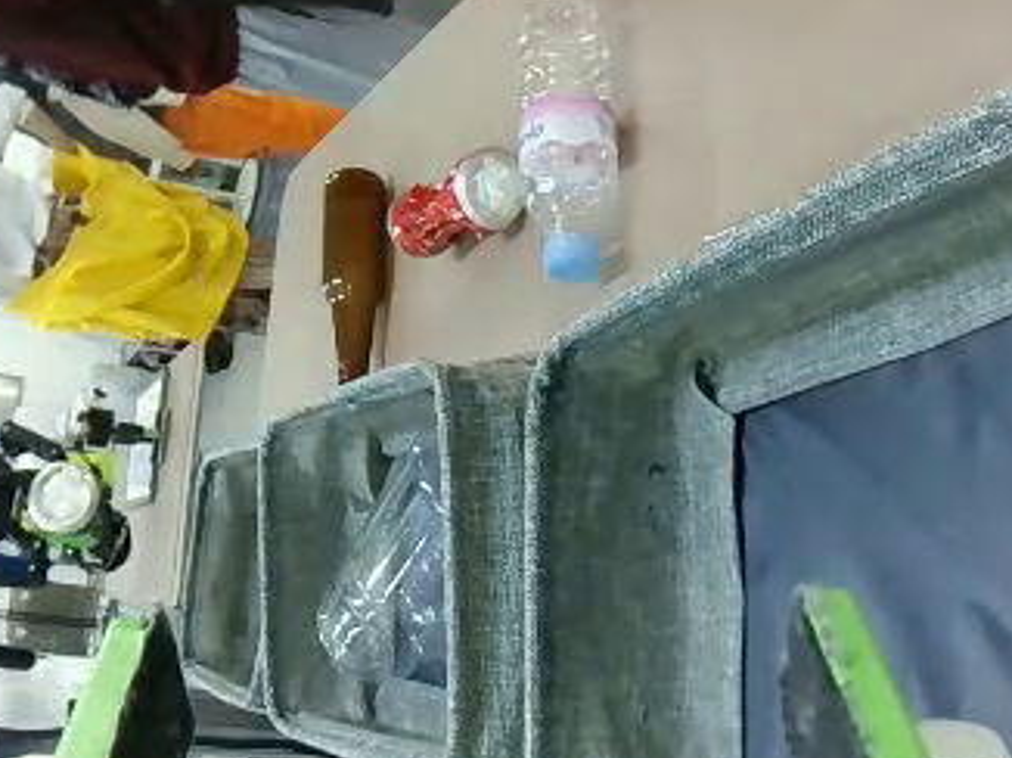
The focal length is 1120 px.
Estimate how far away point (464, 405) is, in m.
0.55
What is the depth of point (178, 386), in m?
2.53
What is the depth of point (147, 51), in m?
2.12
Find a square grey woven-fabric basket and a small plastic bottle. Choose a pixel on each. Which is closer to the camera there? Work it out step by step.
Square grey woven-fabric basket: pixel (454, 408), depth ≈ 54.8 cm
Small plastic bottle: pixel (563, 41), depth ≈ 61.5 cm
Comparison: 54.8 < 61.5
Closer to the camera: square grey woven-fabric basket
